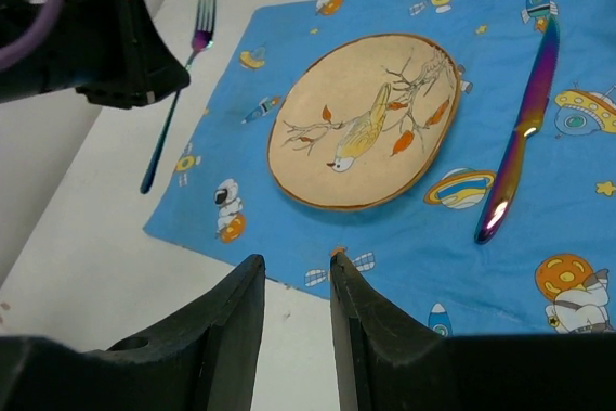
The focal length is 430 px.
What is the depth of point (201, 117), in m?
0.585
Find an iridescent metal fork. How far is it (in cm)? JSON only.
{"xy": [202, 40], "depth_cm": 42.4}
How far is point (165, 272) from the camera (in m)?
0.495
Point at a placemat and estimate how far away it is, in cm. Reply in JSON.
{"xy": [567, 264], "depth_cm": 28.9}
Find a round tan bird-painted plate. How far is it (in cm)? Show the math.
Position in the image: (361, 127)
Endpoints: (320, 206), (406, 34)
Apparent size = √((406 − 320)² + (206 − 34)²) = 192 px
Real size ≈ 19.3 cm
Depth = focal length × real size / apparent size = 430 × 19.3 / 192 = 43.2 cm
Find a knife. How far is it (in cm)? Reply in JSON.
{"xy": [537, 95], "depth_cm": 34.7}
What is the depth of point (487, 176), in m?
0.342
